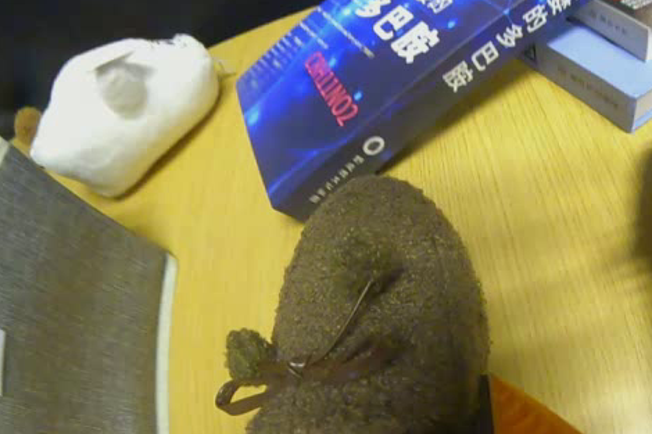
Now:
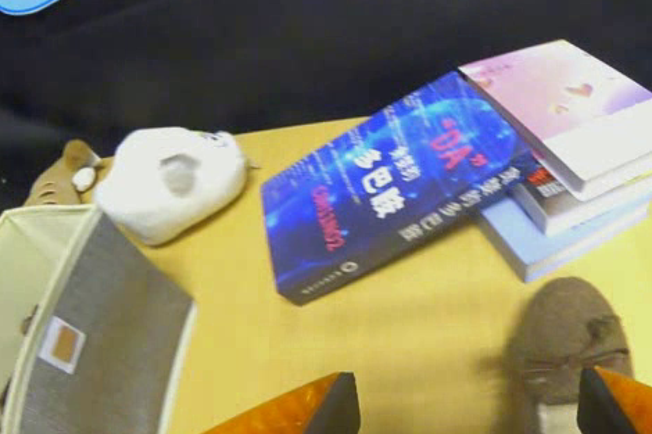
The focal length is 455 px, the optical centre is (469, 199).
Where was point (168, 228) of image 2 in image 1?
[126, 167]
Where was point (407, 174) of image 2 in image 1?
[435, 4]
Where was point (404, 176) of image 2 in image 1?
[432, 8]
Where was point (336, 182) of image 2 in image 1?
[334, 42]
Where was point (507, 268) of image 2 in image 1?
[597, 116]
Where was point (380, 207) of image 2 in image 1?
[406, 49]
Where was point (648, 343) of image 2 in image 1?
out of view
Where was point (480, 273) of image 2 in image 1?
[562, 129]
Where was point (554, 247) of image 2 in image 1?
out of view
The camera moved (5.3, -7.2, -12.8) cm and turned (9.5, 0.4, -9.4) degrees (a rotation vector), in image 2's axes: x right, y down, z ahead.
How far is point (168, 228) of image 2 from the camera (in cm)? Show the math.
In image 1: (126, 167)
Lens distortion: too large to triangulate
Depth by eye ≈ 44.4 cm
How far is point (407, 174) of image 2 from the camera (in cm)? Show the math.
In image 1: (435, 4)
Lens distortion: too large to triangulate
Depth by eye ≈ 41.4 cm
